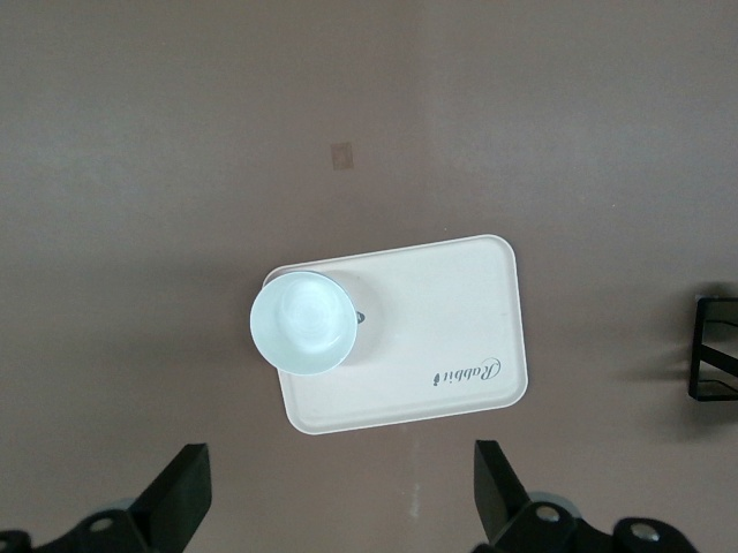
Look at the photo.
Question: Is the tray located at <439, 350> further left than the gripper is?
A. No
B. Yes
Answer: A

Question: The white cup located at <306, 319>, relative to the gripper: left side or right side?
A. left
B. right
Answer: A

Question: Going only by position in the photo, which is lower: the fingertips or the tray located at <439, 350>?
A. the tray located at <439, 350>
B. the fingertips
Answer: B

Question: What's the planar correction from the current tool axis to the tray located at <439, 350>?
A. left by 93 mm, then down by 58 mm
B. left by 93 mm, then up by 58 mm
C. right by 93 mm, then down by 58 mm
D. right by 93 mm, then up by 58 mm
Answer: C

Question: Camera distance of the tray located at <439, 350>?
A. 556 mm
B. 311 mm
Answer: A

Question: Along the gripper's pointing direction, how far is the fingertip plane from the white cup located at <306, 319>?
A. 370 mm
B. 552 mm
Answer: A

